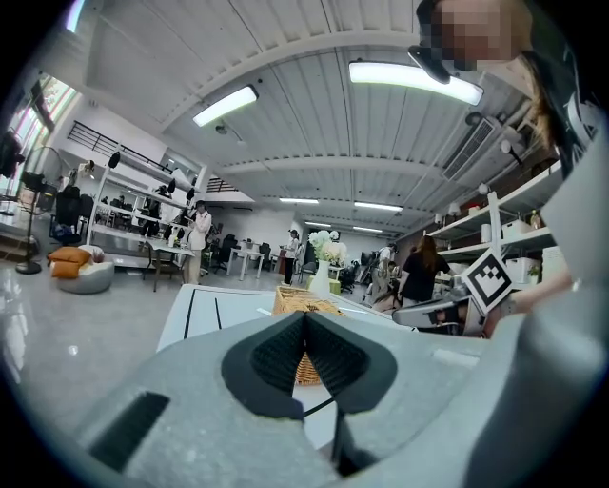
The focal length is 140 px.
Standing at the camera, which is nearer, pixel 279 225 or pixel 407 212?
pixel 407 212

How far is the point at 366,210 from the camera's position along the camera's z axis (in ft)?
14.846

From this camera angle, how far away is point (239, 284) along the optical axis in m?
3.078

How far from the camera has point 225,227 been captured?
5.088 m

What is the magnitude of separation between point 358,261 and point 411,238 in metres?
2.056

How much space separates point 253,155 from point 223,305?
3.406m

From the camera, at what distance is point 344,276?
5.074 metres

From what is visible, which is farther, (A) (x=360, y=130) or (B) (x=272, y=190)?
(B) (x=272, y=190)

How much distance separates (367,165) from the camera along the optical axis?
2336 mm

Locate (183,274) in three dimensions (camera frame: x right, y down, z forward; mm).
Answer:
(-2107, 578, 2014)

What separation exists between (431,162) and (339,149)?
168.6cm

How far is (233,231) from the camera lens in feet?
16.603

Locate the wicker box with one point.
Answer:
(297, 302)

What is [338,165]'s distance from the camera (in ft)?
8.313

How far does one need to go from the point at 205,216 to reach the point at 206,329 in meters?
2.502

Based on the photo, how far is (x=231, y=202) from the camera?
4945 mm

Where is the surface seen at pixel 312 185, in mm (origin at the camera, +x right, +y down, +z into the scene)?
(197, -1533, 3853)

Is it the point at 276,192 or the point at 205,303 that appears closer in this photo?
the point at 205,303
